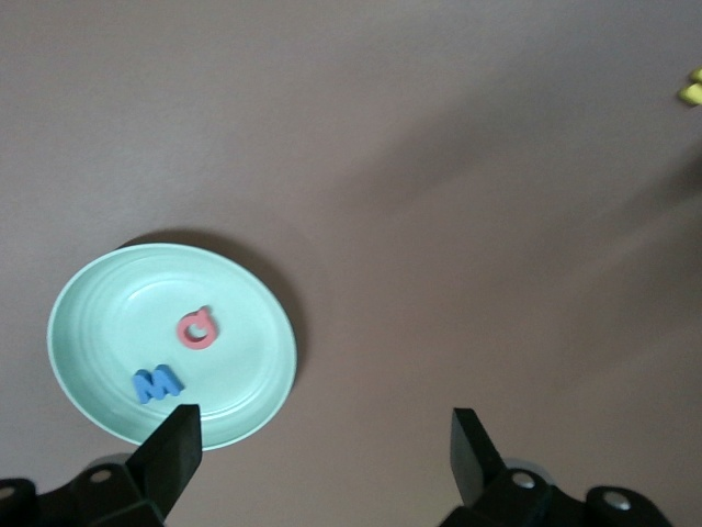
- Planning a pinch grasp on the red letter: how wide is it? Measure in meters.
- 0.033 m.
- How much distance separates the camera from the red letter? Measure in meters.
- 0.362 m.
- How far off is the mint plate from whoever took this picture? Measure in meters.
- 0.358 m.
